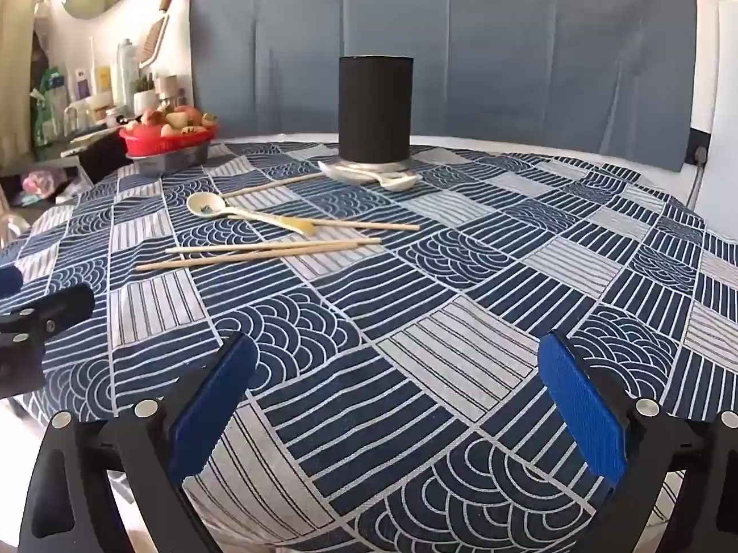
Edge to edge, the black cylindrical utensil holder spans 10 cm.
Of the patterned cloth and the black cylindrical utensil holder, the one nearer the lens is the patterned cloth.
